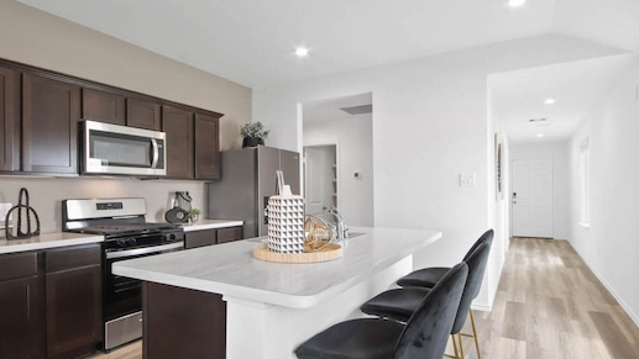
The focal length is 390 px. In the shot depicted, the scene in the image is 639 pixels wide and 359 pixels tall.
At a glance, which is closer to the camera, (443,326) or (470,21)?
(443,326)

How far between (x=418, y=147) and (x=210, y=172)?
2176 millimetres

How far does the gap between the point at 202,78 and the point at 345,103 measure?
72.1 inches

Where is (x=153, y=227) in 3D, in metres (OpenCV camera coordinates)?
(-1.34, 0.39, 3.13)

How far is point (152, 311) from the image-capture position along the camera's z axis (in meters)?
1.57

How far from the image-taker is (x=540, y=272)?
5427mm

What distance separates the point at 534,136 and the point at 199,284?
27.5 ft

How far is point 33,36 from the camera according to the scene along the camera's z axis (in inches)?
113

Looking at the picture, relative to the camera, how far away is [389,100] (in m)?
4.19

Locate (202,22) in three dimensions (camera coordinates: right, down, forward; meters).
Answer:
(-0.96, -1.28, 3.17)

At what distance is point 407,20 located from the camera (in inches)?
125

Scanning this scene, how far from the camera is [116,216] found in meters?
3.32

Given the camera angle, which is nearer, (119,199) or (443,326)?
(443,326)

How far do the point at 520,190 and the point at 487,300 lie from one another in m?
6.56

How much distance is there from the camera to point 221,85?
4689mm

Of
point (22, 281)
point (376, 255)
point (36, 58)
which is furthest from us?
point (36, 58)

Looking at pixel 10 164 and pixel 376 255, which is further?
pixel 10 164

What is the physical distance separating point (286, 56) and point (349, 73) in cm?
83

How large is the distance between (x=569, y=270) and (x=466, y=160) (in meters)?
3.10

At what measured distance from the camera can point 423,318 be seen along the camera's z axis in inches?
44.2

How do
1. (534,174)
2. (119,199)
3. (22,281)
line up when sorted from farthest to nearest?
(534,174), (119,199), (22,281)

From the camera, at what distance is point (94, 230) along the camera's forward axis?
2.87 meters

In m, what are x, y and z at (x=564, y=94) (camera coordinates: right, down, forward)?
(2.77, -0.97, 4.50)
